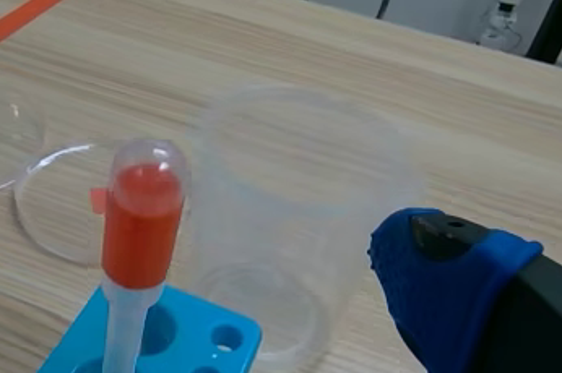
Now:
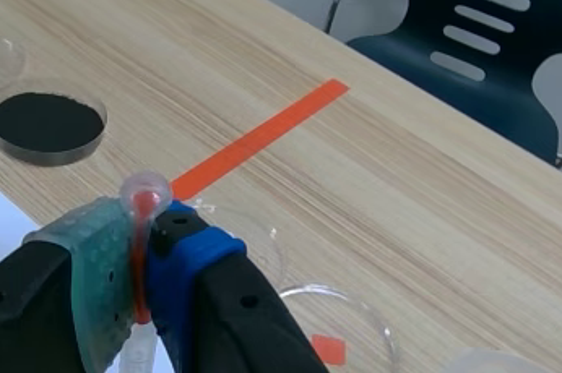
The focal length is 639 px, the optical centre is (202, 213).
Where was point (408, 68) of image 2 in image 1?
hidden
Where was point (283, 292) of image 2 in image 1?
[44, 158]
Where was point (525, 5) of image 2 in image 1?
out of view
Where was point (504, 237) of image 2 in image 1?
[286, 66]
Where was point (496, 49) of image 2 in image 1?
out of view
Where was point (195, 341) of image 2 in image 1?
on the gripper
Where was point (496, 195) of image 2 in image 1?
[269, 35]
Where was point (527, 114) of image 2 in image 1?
hidden
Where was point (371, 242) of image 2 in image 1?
[144, 96]
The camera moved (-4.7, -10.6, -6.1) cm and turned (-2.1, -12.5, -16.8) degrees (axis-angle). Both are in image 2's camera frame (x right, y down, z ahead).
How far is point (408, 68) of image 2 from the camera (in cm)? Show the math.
In image 1: hidden, so can't triangulate
Depth by eye ~ 119.9 cm
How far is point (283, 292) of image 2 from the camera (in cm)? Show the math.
In image 1: (44, 158)
Lens distortion: small
Corrected for the turn = (44, 158) rotated by (2.1, 12.5, 16.8) degrees = (210, 114)
Disparity in y = 114 - 292 = -178 px
Pixels from centre = 114 - 213 = -99 px
Depth = (focal length * move down - pixels from centre * move ahead) / disparity = (639 * (-10.6) - (-99) * (-6.1)) / (-178) = (-6773.4 - 603.9) / (-178) = -7377.3 / (-178) = 41.4 cm
